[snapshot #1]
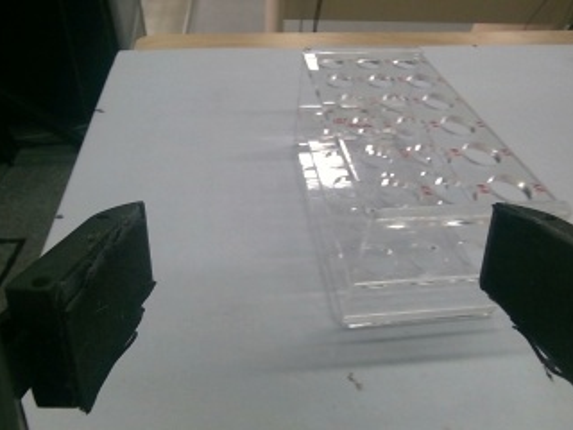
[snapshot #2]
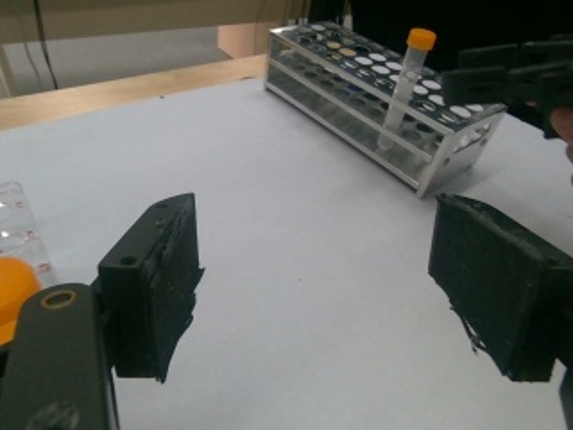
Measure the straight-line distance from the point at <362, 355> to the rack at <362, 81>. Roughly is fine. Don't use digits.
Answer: ten inches
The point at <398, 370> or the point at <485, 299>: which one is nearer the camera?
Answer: the point at <485, 299>
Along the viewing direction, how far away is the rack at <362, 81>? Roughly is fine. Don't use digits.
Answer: fifteen inches
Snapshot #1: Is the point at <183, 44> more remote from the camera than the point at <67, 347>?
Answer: yes
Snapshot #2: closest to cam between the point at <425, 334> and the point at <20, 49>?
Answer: the point at <425, 334>
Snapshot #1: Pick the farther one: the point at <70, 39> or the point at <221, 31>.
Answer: the point at <221, 31>
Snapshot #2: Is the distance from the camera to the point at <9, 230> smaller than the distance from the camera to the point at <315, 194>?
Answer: yes
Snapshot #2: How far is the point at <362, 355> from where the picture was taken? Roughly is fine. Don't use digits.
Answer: ten inches
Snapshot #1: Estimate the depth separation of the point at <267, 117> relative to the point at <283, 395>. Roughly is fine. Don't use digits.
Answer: six inches
